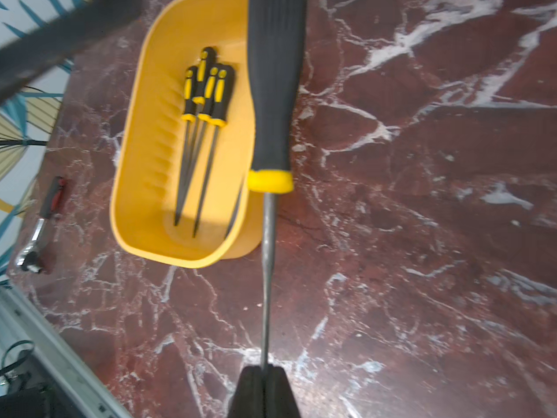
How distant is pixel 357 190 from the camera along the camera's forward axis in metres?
0.252

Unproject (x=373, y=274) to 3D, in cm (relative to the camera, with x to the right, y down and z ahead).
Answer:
(7.3, 4.7, 23.5)

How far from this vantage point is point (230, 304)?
0.287m

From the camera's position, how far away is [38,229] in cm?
45.4

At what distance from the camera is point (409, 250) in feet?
0.745

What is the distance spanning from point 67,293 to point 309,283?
1.222 ft

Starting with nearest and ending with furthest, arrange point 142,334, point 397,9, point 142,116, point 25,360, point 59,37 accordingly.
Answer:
point 59,37
point 397,9
point 142,116
point 142,334
point 25,360

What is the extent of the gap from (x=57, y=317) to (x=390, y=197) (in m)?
0.471

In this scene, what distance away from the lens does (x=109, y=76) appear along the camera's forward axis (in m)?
0.457

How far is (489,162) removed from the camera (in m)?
0.215

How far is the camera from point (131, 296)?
35.1cm

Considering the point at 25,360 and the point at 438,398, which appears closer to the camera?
the point at 438,398

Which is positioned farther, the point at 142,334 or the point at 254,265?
the point at 142,334

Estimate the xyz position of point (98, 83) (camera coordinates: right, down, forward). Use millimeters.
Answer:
(-295, -191, 469)

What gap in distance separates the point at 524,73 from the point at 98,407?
0.514 meters

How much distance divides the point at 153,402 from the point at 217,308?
0.126 metres

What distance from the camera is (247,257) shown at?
0.287m

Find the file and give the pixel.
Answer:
(276, 65)
